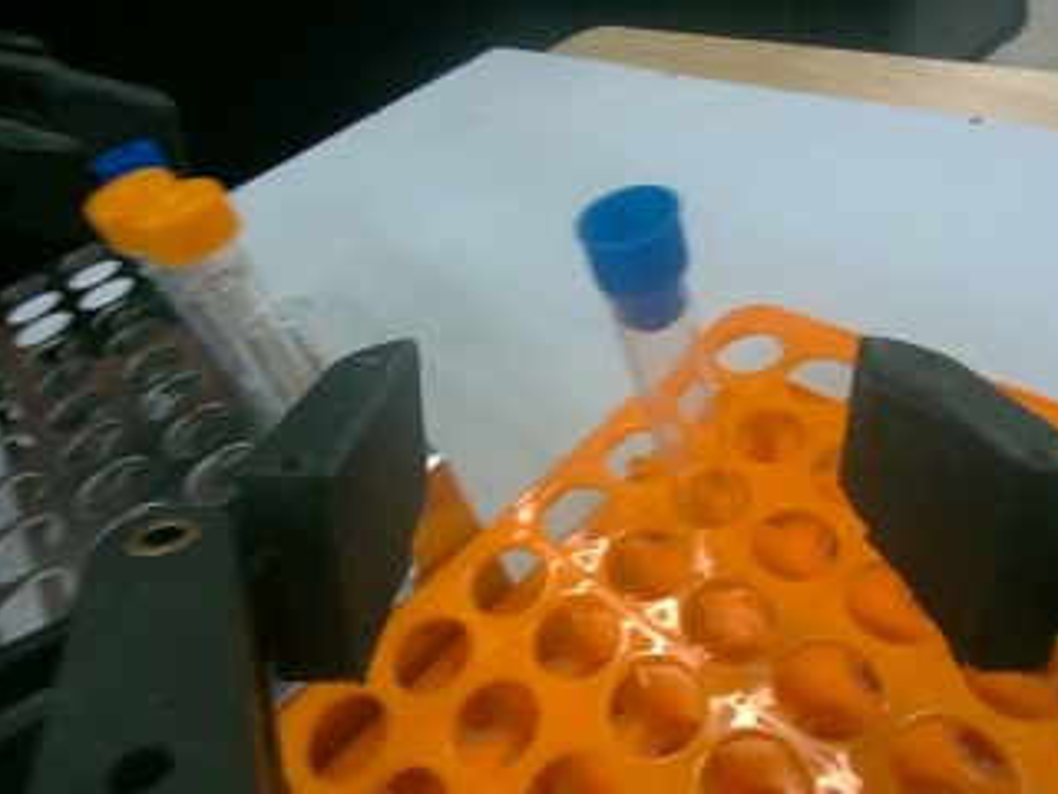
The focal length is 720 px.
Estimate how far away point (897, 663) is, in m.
0.13
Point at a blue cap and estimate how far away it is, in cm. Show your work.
Location: (629, 226)
Opposite edges: (625, 191), (646, 328)
Span in the image = √((646 - 625)² + (328 - 191)²) = 139 px
Physical span ≈ 2.2 cm
Depth = focal length × physical span / span in the image = 720 × 2.2 / 139 = 11.4 cm
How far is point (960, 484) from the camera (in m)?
0.08
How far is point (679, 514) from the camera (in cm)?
16.4
